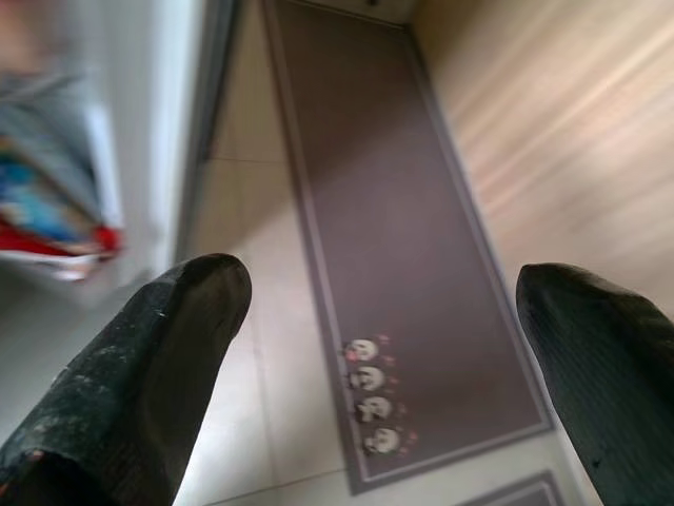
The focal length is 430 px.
Question: camera-to-pixel x=373, y=216 minus camera-to-pixel x=609, y=294?
Answer: Seen from the camera, pixel x=373, y=216 lies further off than pixel x=609, y=294 by about 83.5 cm.

Question: Which one is closer to the lens, pixel x=560, y=316 or the long grey runner at x=391, y=222, in this image?
Answer: In this photo, of pixel x=560, y=316 and the long grey runner at x=391, y=222, the one closer to the camera is pixel x=560, y=316.

Question: Guess how far pixel x=565, y=91 is from the lens.
Answer: Seen from the camera, pixel x=565, y=91 lies at a depth of 86.3 cm.

